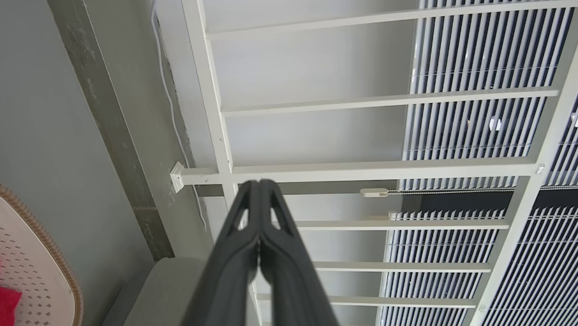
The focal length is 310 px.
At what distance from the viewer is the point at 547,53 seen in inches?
29.55

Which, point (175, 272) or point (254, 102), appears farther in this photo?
point (254, 102)

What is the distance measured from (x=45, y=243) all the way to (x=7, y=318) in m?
0.143

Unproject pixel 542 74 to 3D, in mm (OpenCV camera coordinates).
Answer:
(567, -199, 767)

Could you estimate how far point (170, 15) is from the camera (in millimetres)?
862

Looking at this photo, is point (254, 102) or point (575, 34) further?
point (254, 102)

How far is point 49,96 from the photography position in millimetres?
516

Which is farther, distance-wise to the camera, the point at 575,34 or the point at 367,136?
the point at 367,136

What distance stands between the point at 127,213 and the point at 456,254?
3.289 ft

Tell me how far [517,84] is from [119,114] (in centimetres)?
90.1

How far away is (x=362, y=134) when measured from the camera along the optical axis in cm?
106.9

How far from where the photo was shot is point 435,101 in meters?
0.780

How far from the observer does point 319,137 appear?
1.076m

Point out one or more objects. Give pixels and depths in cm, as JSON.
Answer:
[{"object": "basket", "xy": [31, 259], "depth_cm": 37.0}]

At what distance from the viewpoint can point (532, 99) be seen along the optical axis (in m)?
0.819

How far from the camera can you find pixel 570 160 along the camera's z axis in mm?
946

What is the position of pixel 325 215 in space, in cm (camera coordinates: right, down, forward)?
(12.9, 19.4, 117.7)

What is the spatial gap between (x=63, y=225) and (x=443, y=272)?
3.658 ft
